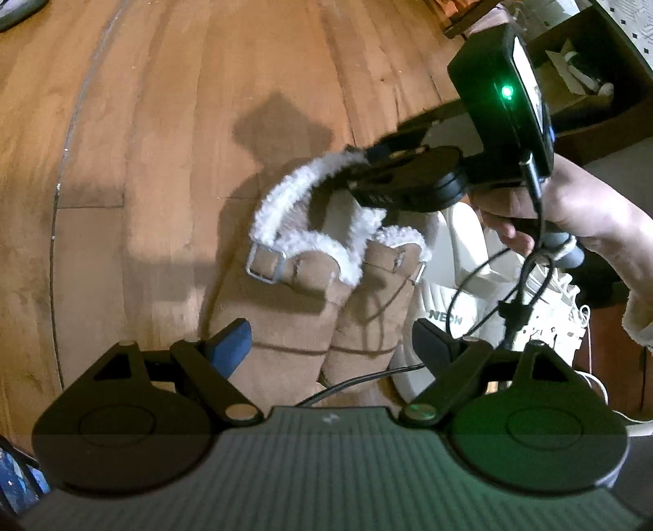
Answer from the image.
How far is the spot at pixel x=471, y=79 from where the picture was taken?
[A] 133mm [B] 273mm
A

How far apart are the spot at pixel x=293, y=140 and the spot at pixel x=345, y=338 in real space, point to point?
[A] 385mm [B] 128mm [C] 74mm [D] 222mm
D

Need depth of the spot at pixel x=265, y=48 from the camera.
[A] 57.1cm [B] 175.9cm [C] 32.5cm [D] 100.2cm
C

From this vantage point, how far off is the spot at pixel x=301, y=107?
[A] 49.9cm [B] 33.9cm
B

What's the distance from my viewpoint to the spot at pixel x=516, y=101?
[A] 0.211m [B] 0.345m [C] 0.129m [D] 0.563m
C

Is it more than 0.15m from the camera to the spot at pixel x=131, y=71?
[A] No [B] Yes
B

